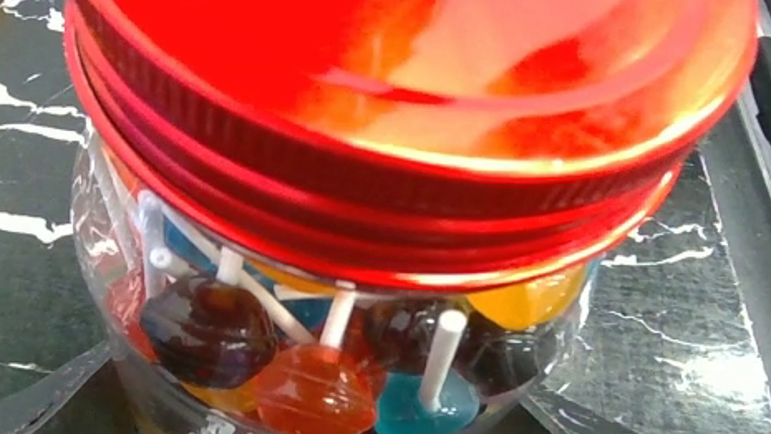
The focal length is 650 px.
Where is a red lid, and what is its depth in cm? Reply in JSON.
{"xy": [392, 78], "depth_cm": 5.0}
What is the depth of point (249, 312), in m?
0.072
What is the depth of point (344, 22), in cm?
5.2
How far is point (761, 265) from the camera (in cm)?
23.2
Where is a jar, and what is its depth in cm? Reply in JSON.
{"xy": [367, 161], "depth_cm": 4.7}
